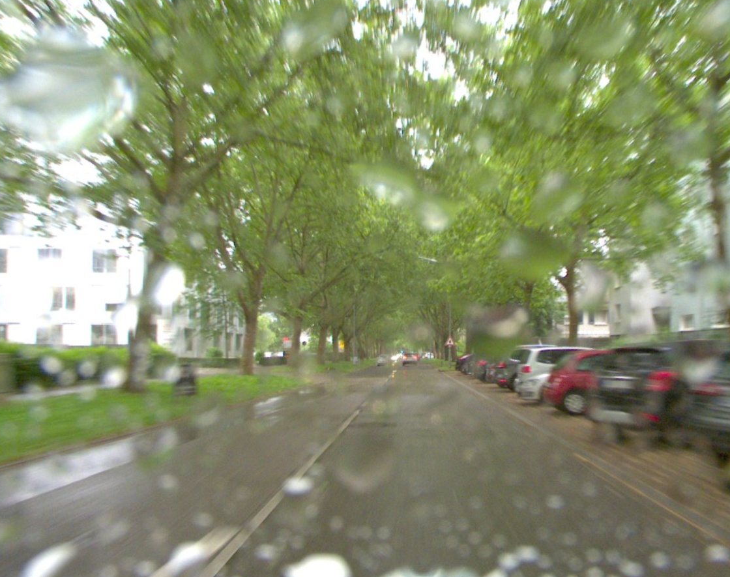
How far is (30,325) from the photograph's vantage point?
5908 centimetres

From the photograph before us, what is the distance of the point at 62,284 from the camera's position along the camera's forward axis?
59245 millimetres

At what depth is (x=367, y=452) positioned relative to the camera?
32.9 feet

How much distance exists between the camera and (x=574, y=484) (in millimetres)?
7048

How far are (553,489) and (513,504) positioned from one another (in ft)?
2.66

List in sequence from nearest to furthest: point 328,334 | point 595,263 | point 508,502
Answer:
point 508,502 < point 595,263 < point 328,334

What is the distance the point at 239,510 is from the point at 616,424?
606 cm

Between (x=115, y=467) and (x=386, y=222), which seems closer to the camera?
(x=115, y=467)

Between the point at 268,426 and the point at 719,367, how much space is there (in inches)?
387

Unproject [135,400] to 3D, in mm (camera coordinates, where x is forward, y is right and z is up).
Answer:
(19762, -6956, -3469)

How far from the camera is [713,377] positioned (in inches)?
270

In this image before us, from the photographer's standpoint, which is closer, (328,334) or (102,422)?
(102,422)

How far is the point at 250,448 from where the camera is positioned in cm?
1077

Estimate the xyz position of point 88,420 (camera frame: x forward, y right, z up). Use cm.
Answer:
(1480, -627, -304)

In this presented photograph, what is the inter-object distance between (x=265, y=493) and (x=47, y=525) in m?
2.17

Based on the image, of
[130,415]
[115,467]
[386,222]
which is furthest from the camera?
[386,222]

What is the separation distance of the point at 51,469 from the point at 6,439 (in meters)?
0.95

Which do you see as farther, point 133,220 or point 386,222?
point 386,222

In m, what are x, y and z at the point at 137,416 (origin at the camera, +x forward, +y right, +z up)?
(15.85, -5.54, -3.17)

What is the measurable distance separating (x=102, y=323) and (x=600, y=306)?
48.1m

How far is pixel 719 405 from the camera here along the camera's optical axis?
679 centimetres

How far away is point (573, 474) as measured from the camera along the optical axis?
7.63 metres

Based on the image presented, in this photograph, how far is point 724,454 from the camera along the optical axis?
629 centimetres
